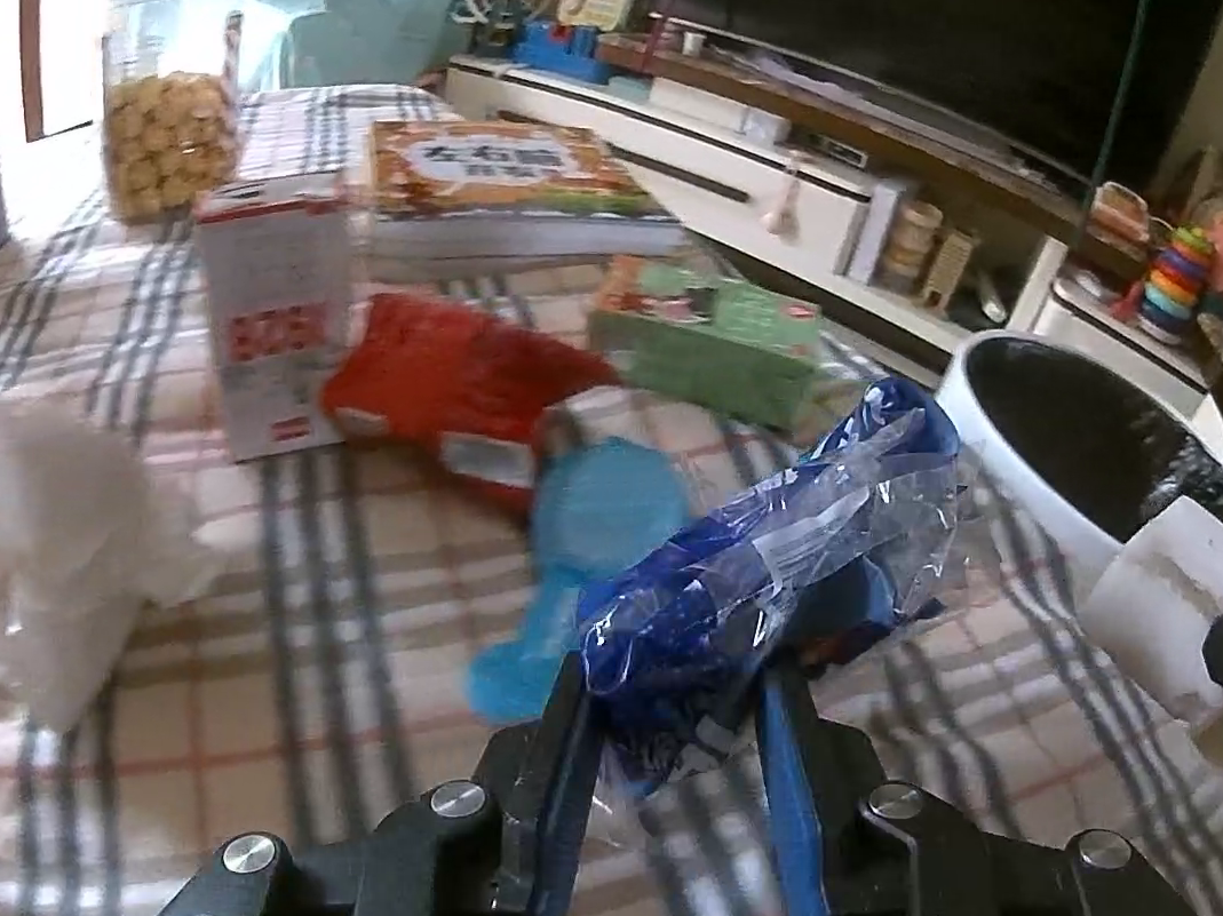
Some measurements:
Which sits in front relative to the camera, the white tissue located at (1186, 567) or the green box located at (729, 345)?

white tissue

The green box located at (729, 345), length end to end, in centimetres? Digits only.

8.2

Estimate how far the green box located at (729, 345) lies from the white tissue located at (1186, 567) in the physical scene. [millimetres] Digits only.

165

